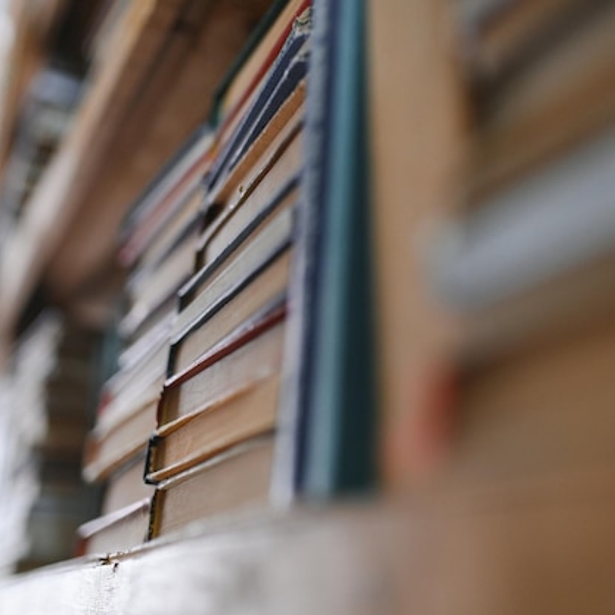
Q: How much distance separates the camera from the brown book cover at 254,192? Use centimetres. Round it.
A: roughly 89 centimeters
Q: Determine whether the book at 239,258 or the stack of books at 145,344 is closer to the camera.
A: the book
Q: What depth does the camera see the spot at 342,112 at? Use centimetres. Round it.
A: roughly 72 centimeters
